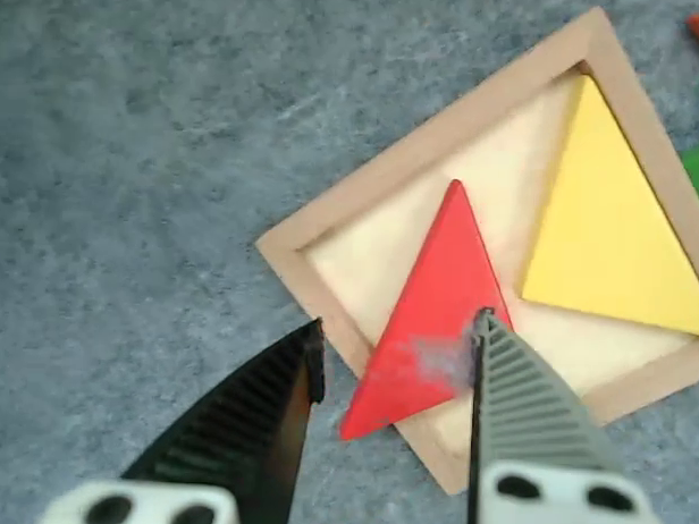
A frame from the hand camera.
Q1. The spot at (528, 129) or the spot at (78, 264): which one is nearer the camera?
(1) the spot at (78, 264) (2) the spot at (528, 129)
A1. 2

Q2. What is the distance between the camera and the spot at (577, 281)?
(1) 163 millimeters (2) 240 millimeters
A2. 1

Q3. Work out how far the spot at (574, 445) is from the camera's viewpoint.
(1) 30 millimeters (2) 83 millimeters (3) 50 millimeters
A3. 2

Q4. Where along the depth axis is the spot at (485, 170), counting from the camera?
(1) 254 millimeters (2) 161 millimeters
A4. 2

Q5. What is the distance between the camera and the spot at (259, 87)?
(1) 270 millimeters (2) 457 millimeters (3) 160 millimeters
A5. 3

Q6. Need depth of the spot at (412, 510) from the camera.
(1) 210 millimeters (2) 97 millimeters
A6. 1

